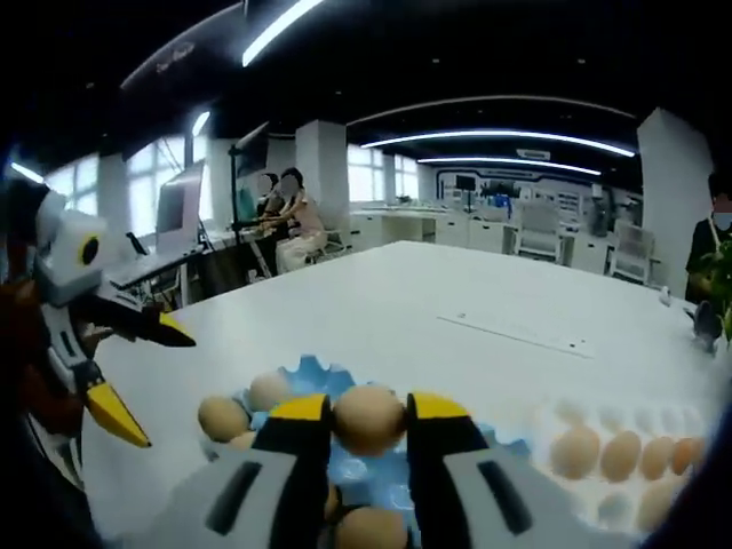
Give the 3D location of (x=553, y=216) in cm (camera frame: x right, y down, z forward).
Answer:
(171.0, -61.9, 168.9)

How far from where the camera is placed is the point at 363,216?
3.259 metres

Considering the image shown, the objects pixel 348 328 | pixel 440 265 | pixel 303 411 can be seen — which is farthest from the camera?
pixel 440 265

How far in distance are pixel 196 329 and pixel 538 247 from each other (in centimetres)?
249.7

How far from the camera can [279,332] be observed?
1.174 ft

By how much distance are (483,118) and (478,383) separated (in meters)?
4.754

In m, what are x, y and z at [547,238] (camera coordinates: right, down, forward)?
(1.687, -0.425, 1.790)

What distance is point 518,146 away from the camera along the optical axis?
4369mm

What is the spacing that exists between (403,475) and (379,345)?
0.203m

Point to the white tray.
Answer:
(582, 414)

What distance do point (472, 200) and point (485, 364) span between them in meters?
5.825

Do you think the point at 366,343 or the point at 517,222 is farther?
the point at 517,222

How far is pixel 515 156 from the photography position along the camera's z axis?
4605mm

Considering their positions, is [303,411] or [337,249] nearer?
[303,411]

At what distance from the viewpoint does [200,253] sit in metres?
0.518

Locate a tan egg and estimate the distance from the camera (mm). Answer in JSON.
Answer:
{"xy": [368, 421], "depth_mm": 96}

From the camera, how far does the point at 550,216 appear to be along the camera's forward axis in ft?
5.588

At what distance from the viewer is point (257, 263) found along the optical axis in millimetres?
2025

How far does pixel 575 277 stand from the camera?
0.557m

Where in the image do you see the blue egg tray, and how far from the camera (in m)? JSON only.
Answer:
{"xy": [301, 370], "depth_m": 0.242}
